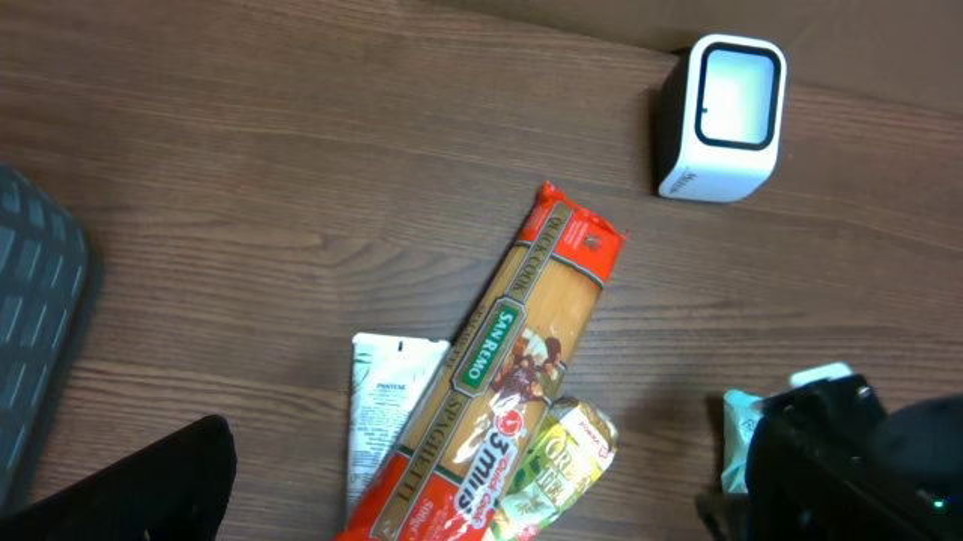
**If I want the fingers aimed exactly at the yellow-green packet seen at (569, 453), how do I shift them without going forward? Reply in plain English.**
60 millimeters to the right and 193 millimeters down, roughly.

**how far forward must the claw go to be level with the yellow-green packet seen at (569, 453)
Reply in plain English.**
181 millimeters forward.

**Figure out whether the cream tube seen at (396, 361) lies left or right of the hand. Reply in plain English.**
The cream tube seen at (396, 361)? left.

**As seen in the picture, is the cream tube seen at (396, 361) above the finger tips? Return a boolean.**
True.

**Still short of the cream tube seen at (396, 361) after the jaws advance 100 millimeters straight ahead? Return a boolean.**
True

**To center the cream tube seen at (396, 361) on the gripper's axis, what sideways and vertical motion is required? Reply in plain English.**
Aligning the claw with the cream tube seen at (396, 361) in the gripper's frame takes 66 millimeters to the left and 151 millimeters down.

